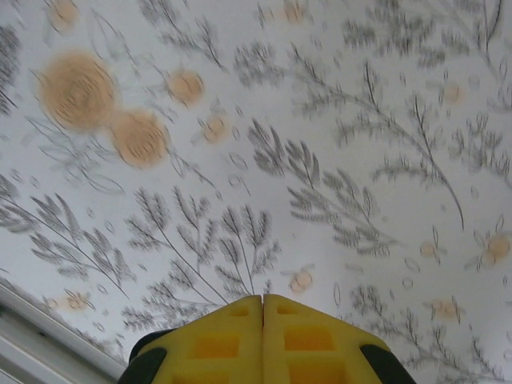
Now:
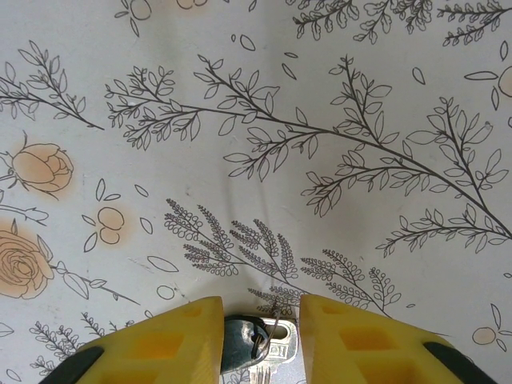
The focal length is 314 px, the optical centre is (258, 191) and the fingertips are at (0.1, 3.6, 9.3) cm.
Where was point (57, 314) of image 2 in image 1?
[157, 185]
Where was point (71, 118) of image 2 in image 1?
[211, 60]
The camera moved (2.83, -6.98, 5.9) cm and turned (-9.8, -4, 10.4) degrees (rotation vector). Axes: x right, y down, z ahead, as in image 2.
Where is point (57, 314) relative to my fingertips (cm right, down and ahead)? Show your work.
Match in image 1: (157, 185)
Lens distortion: small
Without the rotation = (157, 185) rotated by (9.8, 4, -10.4) degrees = (175, 148)
Parallax in y = 148 - 314 = -166 px
Pixels from centre = 148 - 191 = -43 px
Depth = (focal length * move down - pixels from centre * move ahead) / parallax = (314 * (-6.98) - (-43) * 5.9) / (-166) = (-2191.72 - (-253.7)) / (-166) = -1938.02 / (-166) = 11.7 cm
Right of the camera ~ -7.6 cm
Down from the camera ~ 4.7 cm
Offset = (right, down, depth) - fingertips = (-7.6, 4.7, 11.7) - (0.1, 3.6, 9.3) = (-7.7, 1.1, 2.4) cm
Between the fingers? no
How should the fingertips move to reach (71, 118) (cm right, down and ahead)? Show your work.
Match in image 1: (211, 60)
Lens distortion: small
Without the rotation = (211, 60) rotated by (9.8, 4, -10.4) degrees = (200, 4)
Parallax in x = 200 - 71 = 129 px
Pixels from centre = 200 - 258 = -58 px
Depth = (focal length * move right - pixels from centre * move ahead) / parallax = (314 * 2.83 - (-58) * 5.9) / 129 = (888.62 - (-342.2)) / 129 = 1230.82 / 129 = 9.5 cm
Right of the camera = (x - centre x) * depth / focal length = (71 - 258) * 9.5 / 314 = -5.7 cm
Down from the camera = (y - centre y) * depth / focal length = (118 - 191) * 9.5 / 314 = -2.2 cm
Offset = (right, down, depth) - fingertips = (-5.7, -2.2, 9.5) - (0.1, 3.6, 9.3) = (-5.8, -5.8, 0.2) cm
Between the fingers? no
